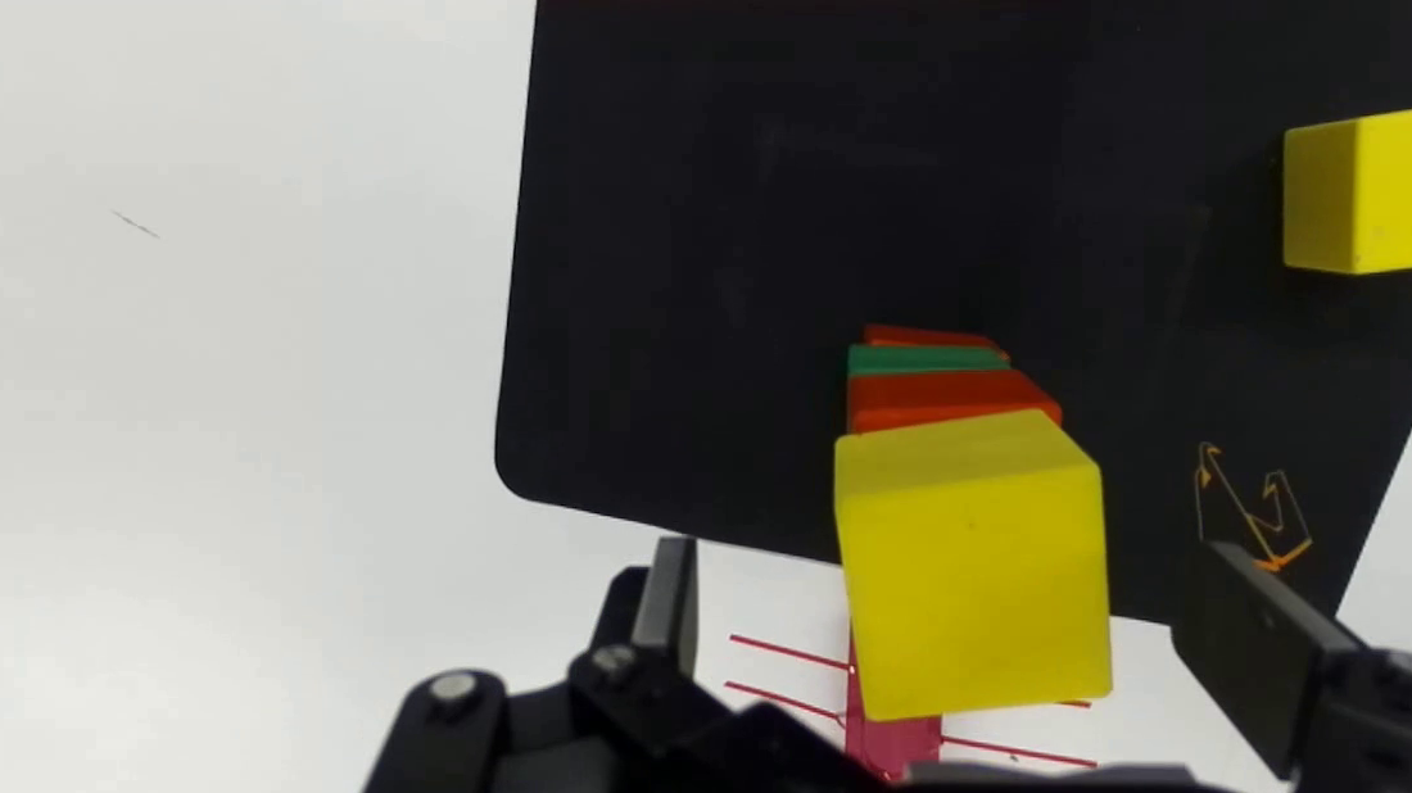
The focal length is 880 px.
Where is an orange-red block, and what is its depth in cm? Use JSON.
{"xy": [942, 395], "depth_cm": 22.4}
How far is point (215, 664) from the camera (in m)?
0.431
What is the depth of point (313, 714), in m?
0.434
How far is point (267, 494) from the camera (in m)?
0.403
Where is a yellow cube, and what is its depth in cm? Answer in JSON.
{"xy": [1398, 177], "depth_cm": 28.2}
